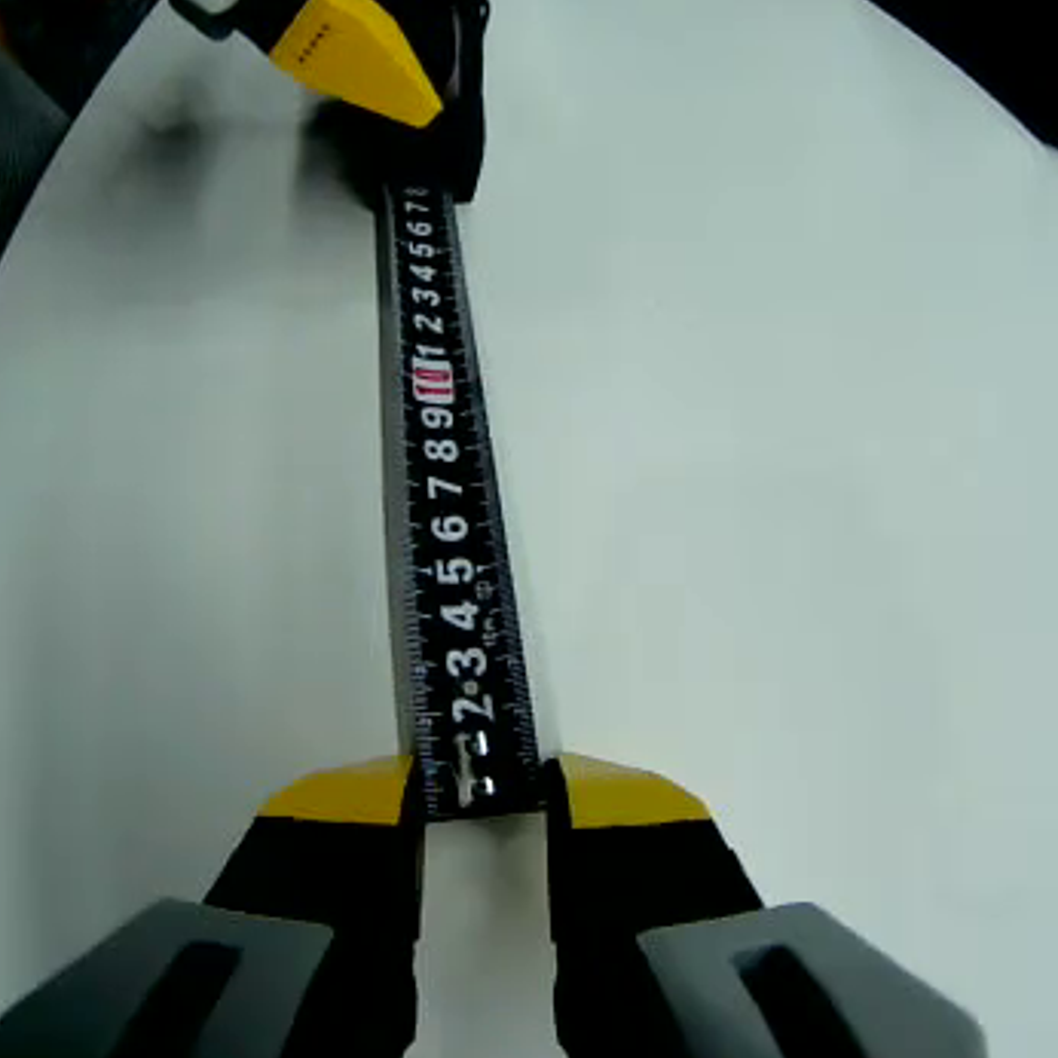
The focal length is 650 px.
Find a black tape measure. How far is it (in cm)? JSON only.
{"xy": [472, 713], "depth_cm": 11.9}
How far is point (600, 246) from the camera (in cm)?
19.8
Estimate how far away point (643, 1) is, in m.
0.31
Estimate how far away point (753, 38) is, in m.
0.29
